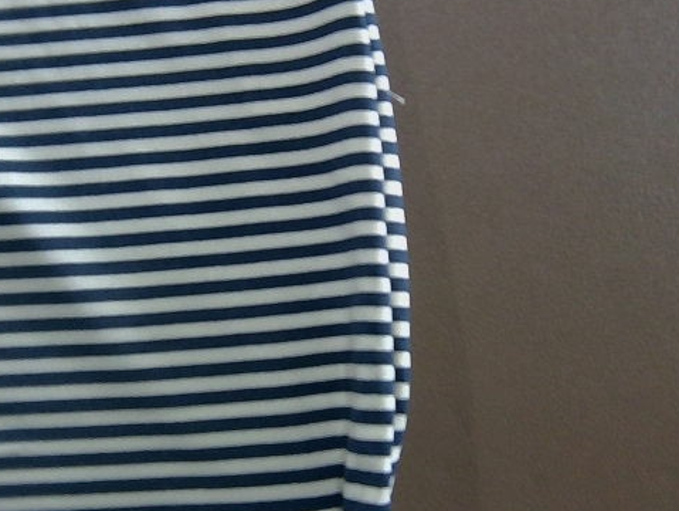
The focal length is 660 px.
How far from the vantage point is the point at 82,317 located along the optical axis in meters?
0.152

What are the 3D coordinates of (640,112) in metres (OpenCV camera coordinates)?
(0.074, -0.035, 0.165)

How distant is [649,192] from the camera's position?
16.3cm

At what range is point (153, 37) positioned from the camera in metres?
0.166

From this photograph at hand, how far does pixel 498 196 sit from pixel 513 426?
0.179 ft

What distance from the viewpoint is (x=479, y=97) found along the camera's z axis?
0.162 metres

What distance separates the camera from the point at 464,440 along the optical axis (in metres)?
0.156

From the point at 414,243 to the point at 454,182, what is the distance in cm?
1.8

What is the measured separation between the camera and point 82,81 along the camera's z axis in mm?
165

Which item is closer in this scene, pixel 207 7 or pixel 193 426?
pixel 193 426

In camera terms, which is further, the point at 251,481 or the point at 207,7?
the point at 207,7

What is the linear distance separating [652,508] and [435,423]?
2.15 inches

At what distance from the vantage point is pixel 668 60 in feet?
0.546

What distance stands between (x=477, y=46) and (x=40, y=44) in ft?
0.368

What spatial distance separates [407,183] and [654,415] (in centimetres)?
8.0

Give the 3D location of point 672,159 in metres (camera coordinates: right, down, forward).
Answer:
(0.081, -0.023, 0.164)

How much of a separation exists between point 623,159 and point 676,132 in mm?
15

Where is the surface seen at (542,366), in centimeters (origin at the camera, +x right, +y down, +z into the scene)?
(4.8, 2.6, 15.9)

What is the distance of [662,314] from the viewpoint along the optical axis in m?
0.162

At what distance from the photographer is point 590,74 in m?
0.165
